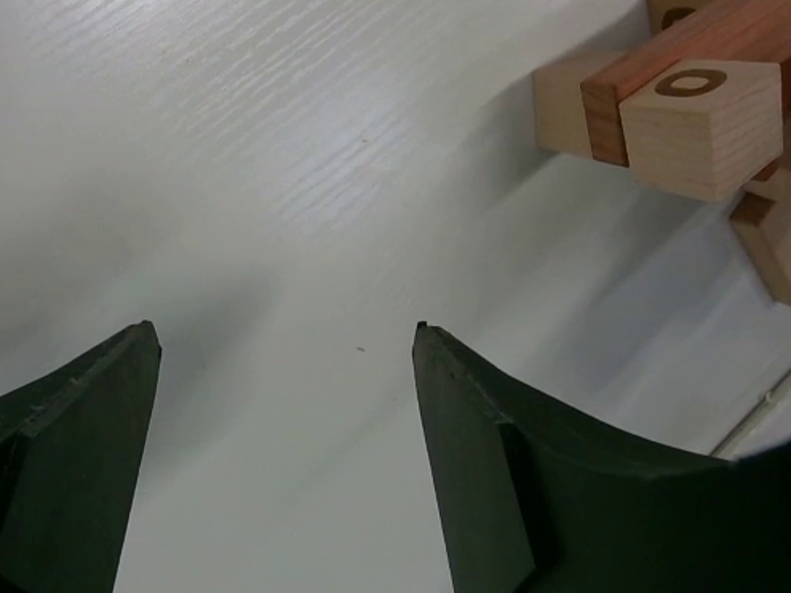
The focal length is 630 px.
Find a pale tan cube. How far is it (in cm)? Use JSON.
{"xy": [563, 130], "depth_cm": 22.4}
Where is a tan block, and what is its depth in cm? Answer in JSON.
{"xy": [700, 125], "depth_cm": 17.2}
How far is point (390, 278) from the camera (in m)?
0.232
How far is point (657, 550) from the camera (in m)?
0.052
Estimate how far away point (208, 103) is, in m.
0.182
